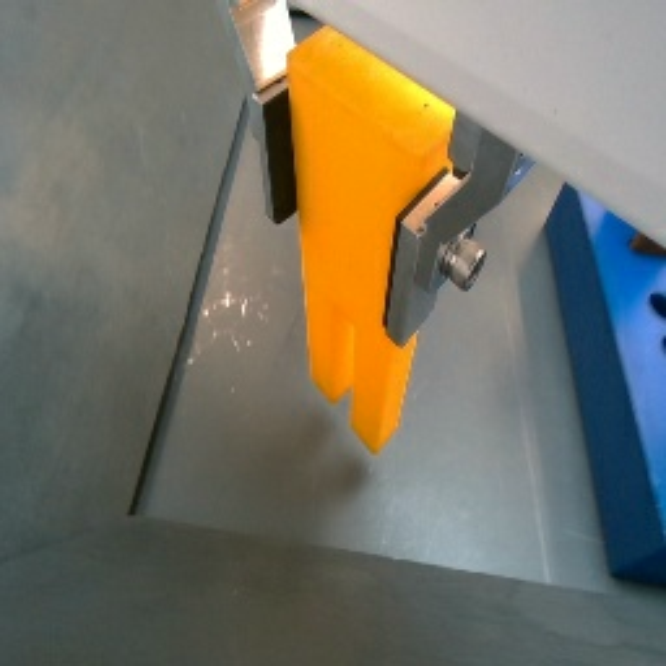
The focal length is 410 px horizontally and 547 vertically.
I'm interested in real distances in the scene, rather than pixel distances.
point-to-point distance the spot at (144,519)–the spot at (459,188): 22.6 cm.
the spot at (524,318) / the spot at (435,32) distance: 28.9 cm.
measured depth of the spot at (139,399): 26.1 cm.
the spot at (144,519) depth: 24.0 cm.
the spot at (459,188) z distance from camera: 10.1 cm.
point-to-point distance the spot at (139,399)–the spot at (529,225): 34.1 cm.
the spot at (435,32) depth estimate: 7.0 cm.
